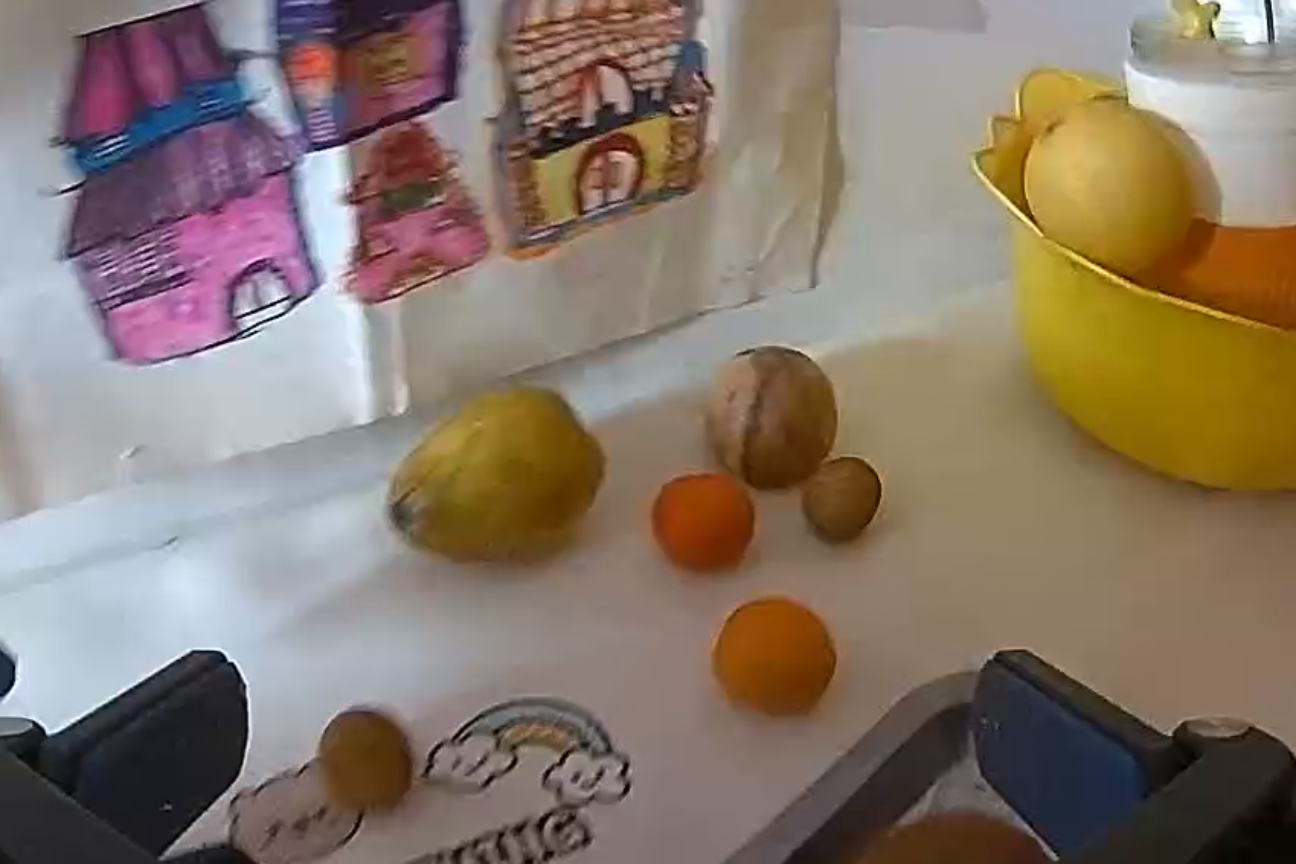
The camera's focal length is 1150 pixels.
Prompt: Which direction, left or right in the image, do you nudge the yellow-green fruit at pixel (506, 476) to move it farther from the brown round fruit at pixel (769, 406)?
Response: left

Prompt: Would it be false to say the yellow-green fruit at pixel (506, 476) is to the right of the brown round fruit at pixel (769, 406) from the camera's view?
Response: yes

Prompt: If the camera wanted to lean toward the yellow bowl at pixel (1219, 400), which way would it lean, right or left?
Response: right

